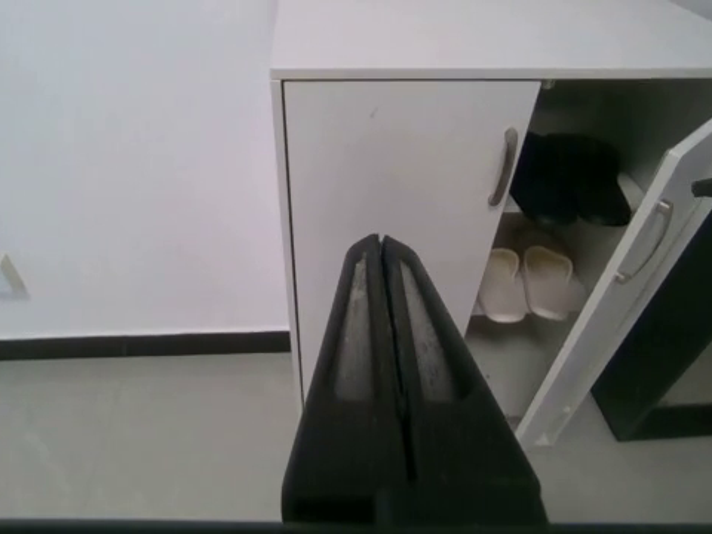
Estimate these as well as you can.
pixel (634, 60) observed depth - 47.9 centimeters
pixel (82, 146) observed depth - 76.4 centimeters
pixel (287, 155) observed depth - 47.3 centimeters
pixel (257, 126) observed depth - 76.8 centimeters
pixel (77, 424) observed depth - 100.5 centimeters
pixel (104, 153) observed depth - 77.7 centimeters
